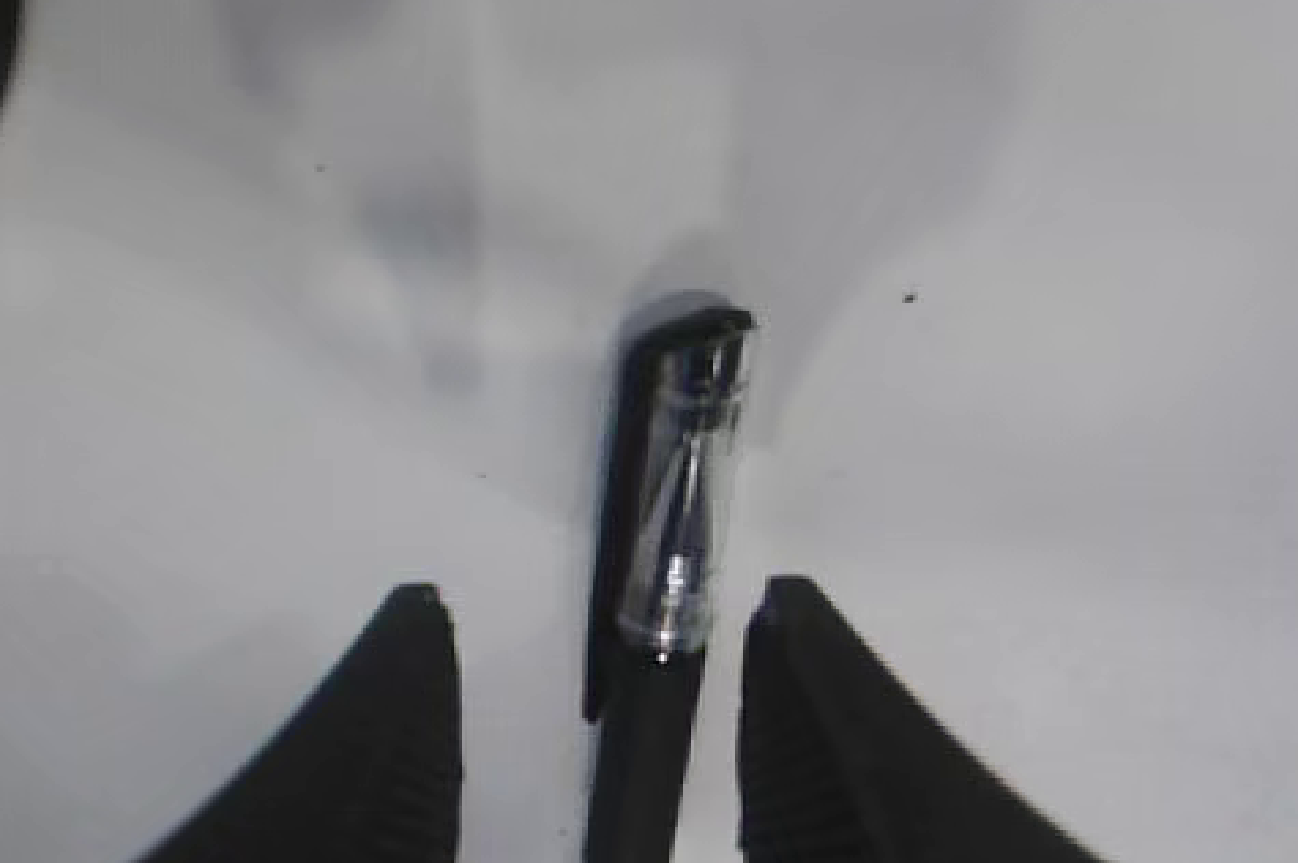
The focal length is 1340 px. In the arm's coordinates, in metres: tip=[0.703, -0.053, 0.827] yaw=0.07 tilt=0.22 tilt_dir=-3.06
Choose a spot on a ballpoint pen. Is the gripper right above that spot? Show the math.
Ballpoint pen: pixel (684, 375)
Where the gripper would land: (630, 497)
Offset right in the picture ≈ 0.005 m
Offset up in the picture ≈ 0.015 m
Picture right, in the arm's axes = (cos(yaw), sin(yaw)) = (cos(0.07), sin(0.07)) = (0.998, 0.070)
Picture up, in the arm's axes = (-sin(yaw), cos(yaw)) = (-0.070, 0.998)
Move = offset right · picture right + offset up · picture up = 0.005 · (0.998, 0.070) + 0.015 · (-0.070, 0.998) = (0.004, 0.015) m
New position = tip + move = (0.703, -0.053) + (0.004, 0.015) = (0.707, -0.038) m
Length of the move = √(0.004² + 0.015²) = 0.016 m
Lined up (within 0.02 m)? 0.016 < 0.02, so yes
